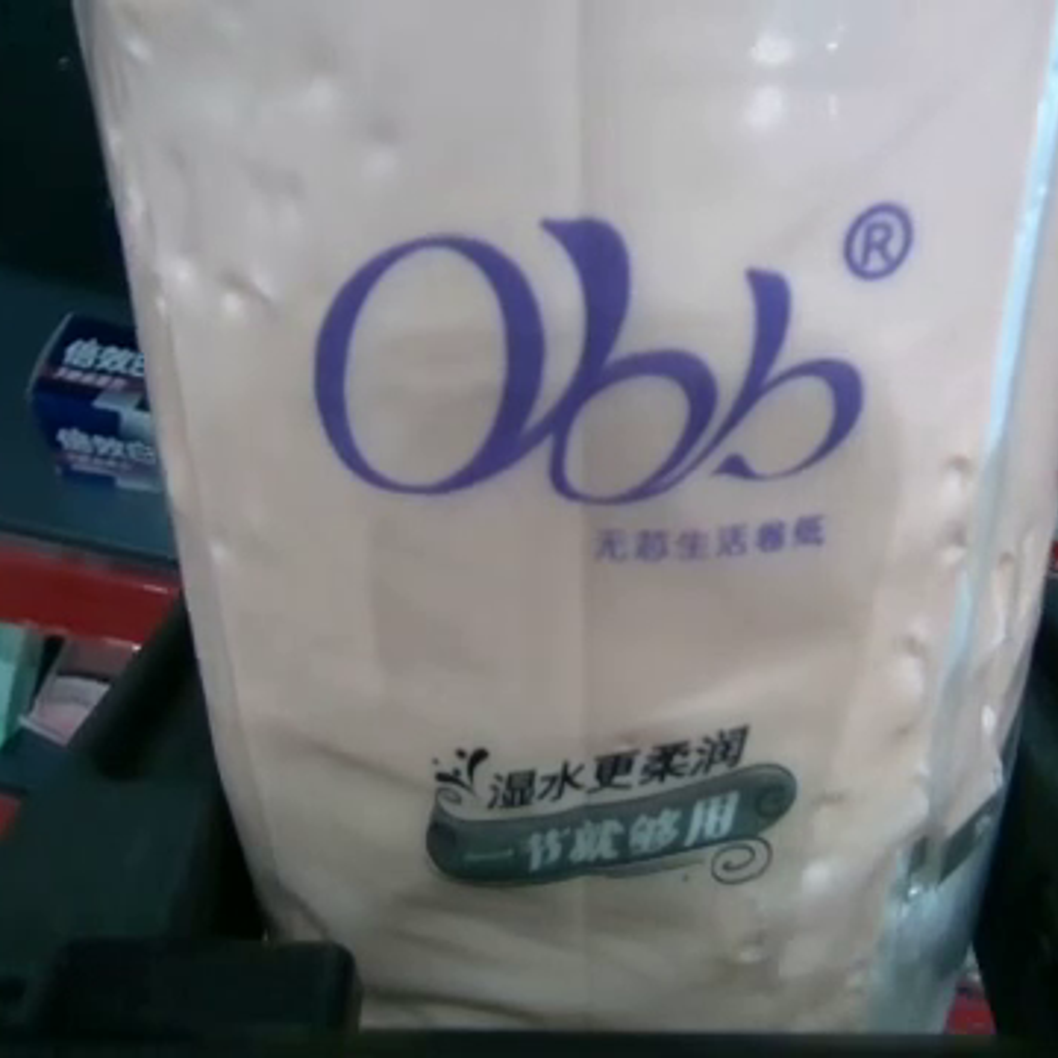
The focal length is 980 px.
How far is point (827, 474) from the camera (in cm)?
6.3
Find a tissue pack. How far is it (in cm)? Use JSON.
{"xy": [580, 442], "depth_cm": 6.0}
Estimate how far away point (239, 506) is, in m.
0.067
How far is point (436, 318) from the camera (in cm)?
5.8
